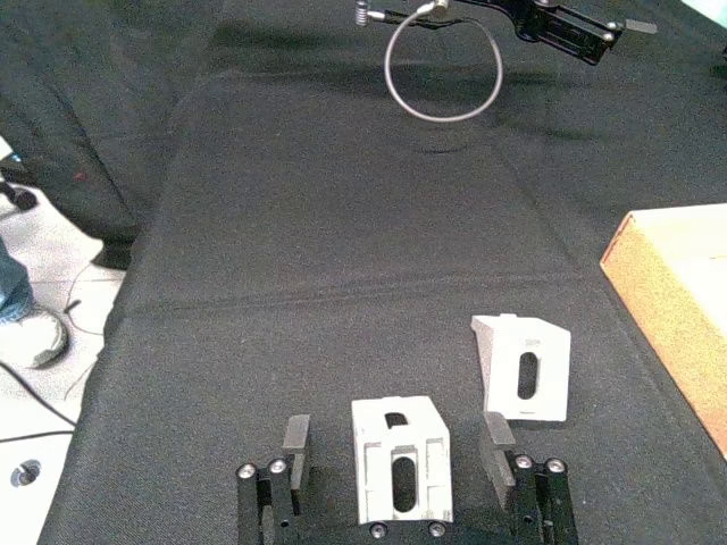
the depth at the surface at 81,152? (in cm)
95.3 cm
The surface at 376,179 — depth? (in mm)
310 mm
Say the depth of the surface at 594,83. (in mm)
416 mm
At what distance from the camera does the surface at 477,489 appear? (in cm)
18.0 cm
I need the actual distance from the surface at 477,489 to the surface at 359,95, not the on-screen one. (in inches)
12.7 in
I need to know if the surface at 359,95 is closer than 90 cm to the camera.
yep
